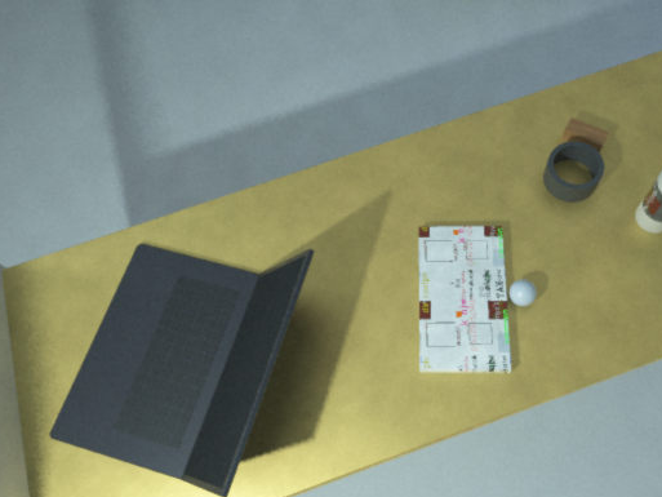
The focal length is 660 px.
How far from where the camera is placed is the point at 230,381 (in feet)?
3.270

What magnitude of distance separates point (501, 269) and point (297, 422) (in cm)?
40.7

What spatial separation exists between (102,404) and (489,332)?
2.035 ft

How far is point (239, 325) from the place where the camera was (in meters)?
1.090

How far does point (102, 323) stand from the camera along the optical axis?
112.3 centimetres

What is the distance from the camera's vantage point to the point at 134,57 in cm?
241.9

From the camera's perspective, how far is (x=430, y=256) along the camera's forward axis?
3.565 feet

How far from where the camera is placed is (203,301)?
1115 mm

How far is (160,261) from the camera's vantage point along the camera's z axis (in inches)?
45.51

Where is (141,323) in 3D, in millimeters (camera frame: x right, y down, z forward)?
(-312, 124, 1114)

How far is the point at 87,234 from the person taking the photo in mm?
2148

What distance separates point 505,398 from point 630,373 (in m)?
0.945

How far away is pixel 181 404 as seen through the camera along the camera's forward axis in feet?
3.442

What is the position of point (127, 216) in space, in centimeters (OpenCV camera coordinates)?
(-64.7, -10.2, 215.7)

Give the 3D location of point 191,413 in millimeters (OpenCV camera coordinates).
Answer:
(-215, 257, 1042)
